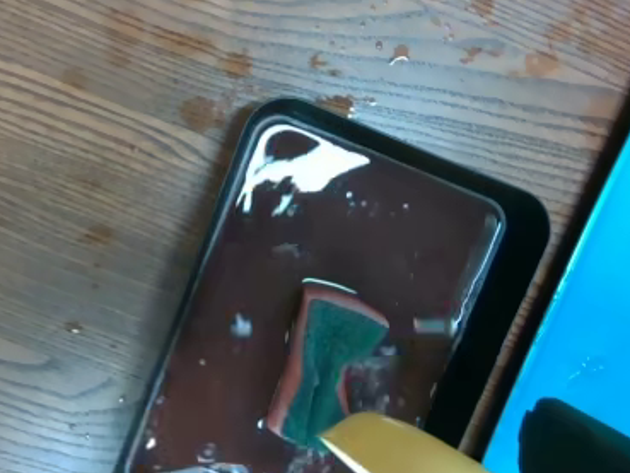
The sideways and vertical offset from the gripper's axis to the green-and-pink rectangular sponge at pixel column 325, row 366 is 1.7 inches right and 5.8 inches down.
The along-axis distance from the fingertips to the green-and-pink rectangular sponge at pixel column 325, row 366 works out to 7.5 inches.
